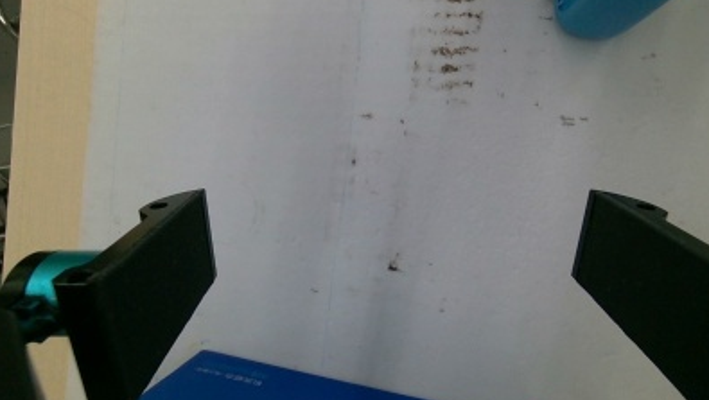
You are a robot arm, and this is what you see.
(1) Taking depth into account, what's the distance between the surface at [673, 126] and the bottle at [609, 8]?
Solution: ~91 millimetres
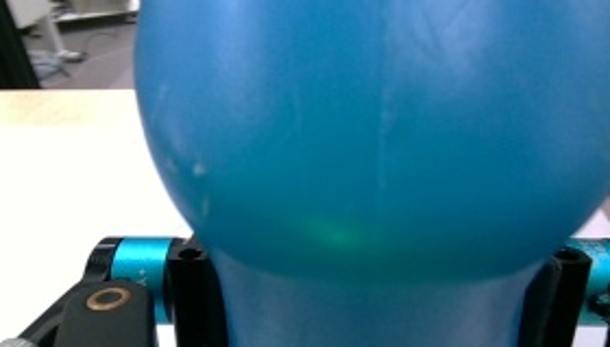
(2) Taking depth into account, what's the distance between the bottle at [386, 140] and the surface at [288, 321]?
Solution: ~30 millimetres
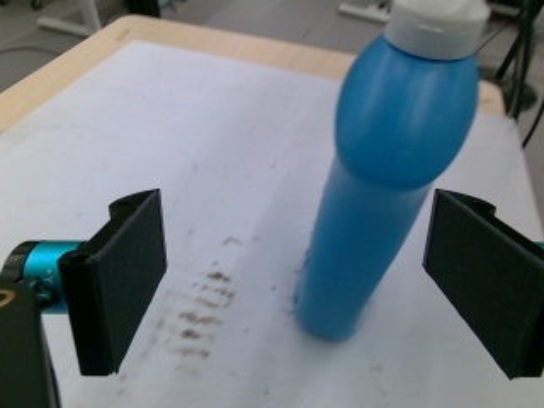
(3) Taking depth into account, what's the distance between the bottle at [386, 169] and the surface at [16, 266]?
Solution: ~112 millimetres
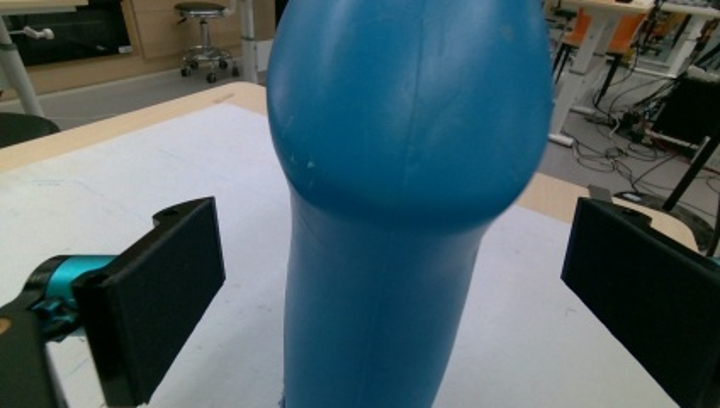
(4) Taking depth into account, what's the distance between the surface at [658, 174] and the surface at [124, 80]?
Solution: ~3105 millimetres
